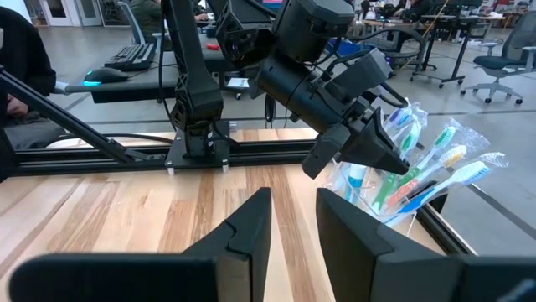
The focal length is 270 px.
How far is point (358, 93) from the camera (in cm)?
29.3
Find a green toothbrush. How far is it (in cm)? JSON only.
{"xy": [445, 137], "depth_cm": 31.7}
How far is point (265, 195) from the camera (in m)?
0.096
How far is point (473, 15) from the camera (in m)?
3.793
